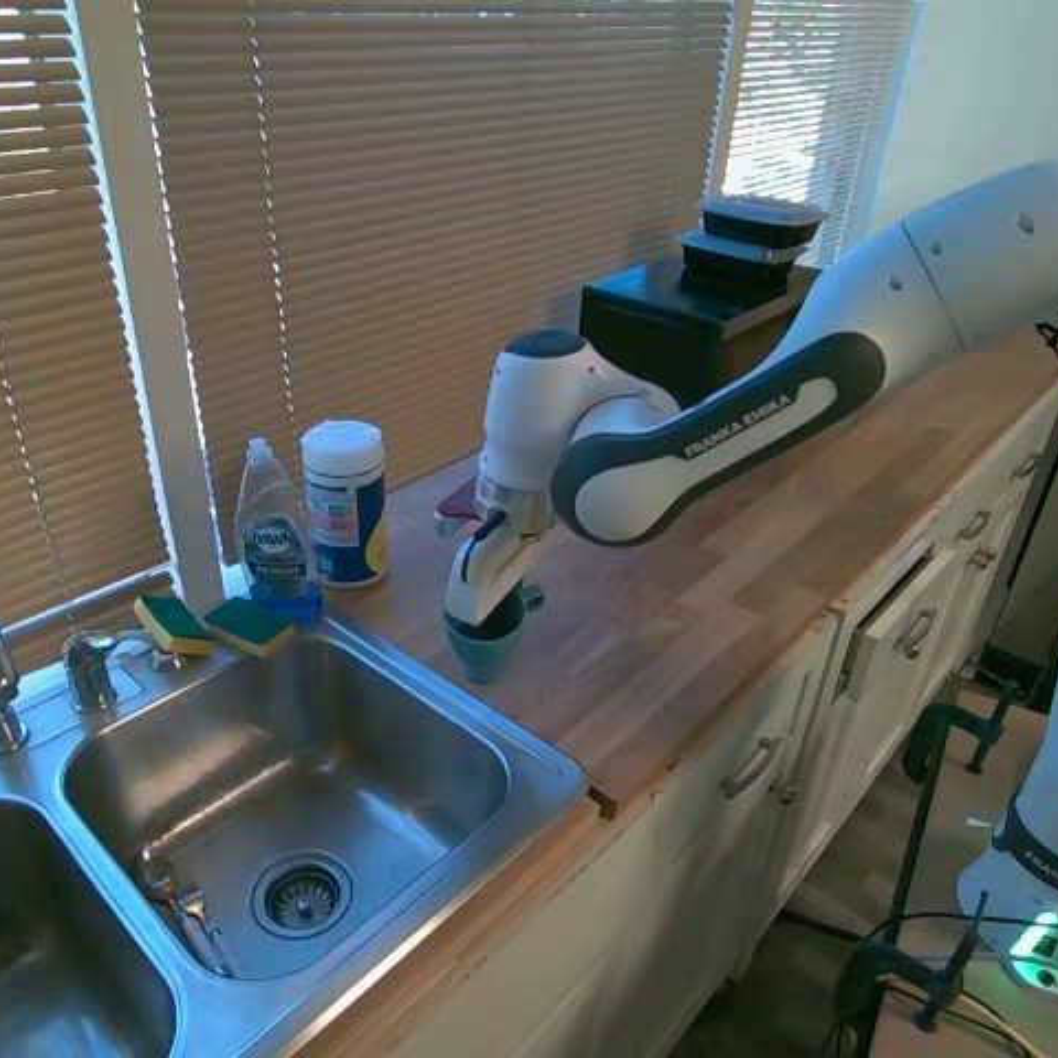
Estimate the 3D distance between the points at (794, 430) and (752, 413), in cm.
3.4
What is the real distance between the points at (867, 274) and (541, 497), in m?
0.315
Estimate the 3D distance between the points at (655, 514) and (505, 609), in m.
0.267
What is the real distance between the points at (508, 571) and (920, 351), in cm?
39.3
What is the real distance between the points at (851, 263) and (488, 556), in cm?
37.1
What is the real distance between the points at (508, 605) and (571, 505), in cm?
24.1
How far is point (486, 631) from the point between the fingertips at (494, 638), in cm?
1.7
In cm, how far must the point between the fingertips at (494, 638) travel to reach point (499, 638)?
1.7
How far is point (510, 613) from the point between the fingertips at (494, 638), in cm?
4.0
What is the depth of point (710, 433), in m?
0.660
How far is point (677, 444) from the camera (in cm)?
66.9
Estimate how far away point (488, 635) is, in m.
0.962
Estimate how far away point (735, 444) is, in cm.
66.1
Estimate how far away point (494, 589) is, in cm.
84.9
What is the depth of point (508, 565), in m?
0.857
